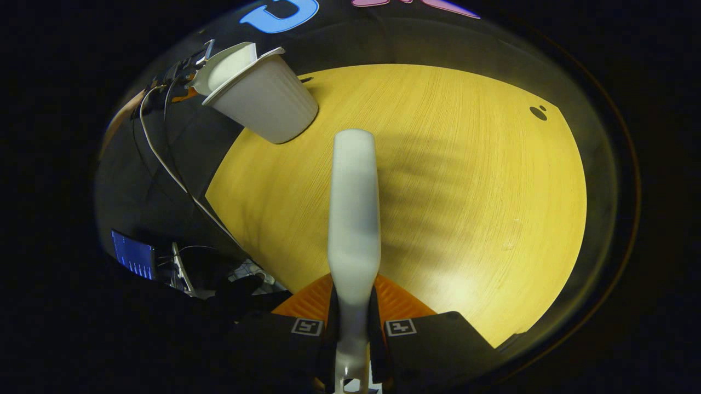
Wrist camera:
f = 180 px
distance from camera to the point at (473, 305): 16.1 cm
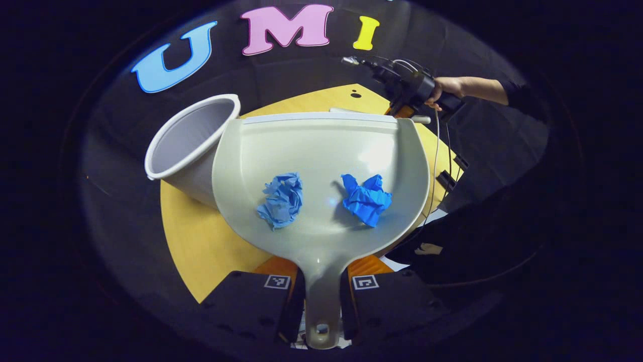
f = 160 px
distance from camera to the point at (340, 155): 14.2 cm
